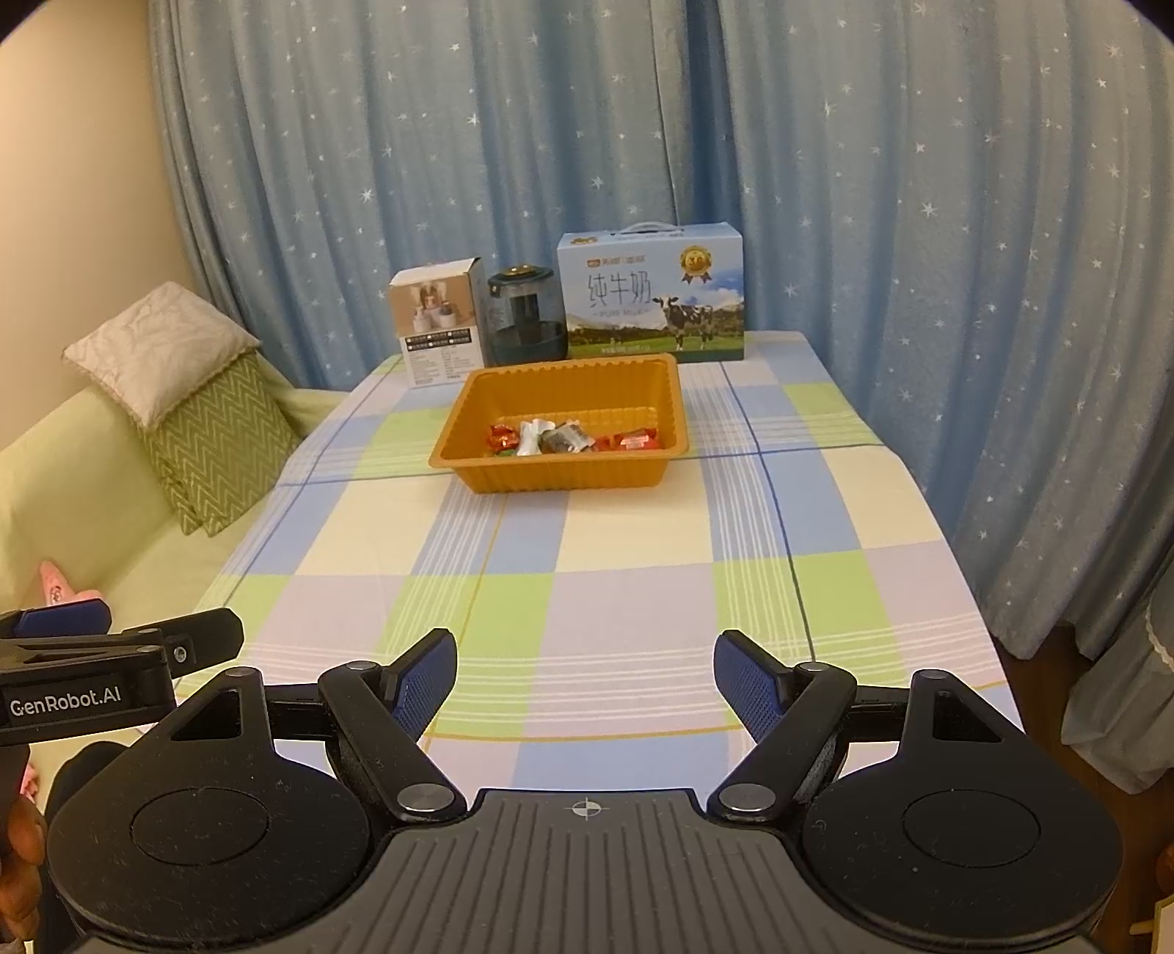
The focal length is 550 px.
<question>Tell me the width of the rectangular orange plastic tray at x=613, y=395 in the real world. Use cm.</question>
<answer>27.5</answer>
<question>what is distance of the blue milk box at x=650, y=286 to the camera
Use cm.</question>
<answer>77.3</answer>
<question>What's the 3D distance the blue milk box at x=650, y=286 to the rectangular orange plastic tray at x=613, y=395, in cm?</question>
<answer>20.0</answer>
<question>I'd like the distance from the camera to the rectangular orange plastic tray at x=613, y=395. Use cm.</question>
<answer>71.6</answer>
